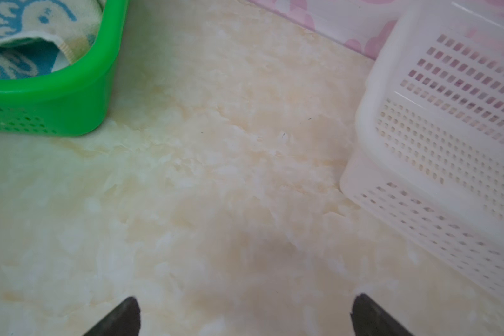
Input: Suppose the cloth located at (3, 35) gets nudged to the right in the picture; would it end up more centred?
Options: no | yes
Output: yes
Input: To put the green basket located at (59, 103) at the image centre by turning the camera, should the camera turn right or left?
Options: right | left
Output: left
